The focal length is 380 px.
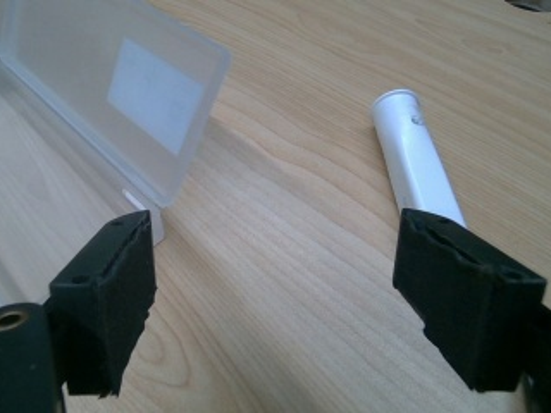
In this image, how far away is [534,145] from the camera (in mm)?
226

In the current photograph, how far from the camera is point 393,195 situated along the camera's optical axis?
19.8cm

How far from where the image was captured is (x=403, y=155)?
18.7 cm

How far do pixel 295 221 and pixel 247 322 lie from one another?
0.055m

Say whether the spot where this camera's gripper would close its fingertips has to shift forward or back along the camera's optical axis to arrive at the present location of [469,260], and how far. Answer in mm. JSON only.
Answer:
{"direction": "back", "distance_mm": 37}

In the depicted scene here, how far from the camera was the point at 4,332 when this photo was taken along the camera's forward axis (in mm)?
56

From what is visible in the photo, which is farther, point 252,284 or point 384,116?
point 384,116

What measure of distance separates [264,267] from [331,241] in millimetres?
35

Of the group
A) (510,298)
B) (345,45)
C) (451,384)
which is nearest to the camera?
(510,298)

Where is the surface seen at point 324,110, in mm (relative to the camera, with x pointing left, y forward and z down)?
(-30, 233, -59)

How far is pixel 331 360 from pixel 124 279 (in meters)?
0.101

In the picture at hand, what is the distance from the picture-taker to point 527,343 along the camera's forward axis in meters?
0.072

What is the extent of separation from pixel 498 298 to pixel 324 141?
0.520 ft

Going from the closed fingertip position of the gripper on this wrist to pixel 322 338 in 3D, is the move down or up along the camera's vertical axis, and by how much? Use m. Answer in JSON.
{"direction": "down", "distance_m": 0.046}

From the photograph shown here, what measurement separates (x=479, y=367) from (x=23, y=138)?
23.8cm

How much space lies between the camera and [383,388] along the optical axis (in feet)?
0.470

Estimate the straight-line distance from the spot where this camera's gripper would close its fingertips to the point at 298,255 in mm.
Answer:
64

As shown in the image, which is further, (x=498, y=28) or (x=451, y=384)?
(x=498, y=28)

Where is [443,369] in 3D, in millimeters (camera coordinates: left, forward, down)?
(-64, 149, 63)

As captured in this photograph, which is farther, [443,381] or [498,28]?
[498,28]

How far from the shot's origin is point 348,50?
0.274 metres

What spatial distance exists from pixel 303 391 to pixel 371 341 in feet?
0.111

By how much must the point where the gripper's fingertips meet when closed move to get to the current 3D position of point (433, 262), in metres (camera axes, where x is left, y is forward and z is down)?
(-0.036, -0.027, 0.006)

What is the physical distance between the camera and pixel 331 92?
0.245 meters

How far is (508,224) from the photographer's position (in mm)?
192

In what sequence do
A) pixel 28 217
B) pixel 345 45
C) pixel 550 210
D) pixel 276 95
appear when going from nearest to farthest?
pixel 28 217 → pixel 550 210 → pixel 276 95 → pixel 345 45

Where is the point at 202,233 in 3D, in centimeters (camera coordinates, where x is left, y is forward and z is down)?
(3.5, 17.7, 1.3)
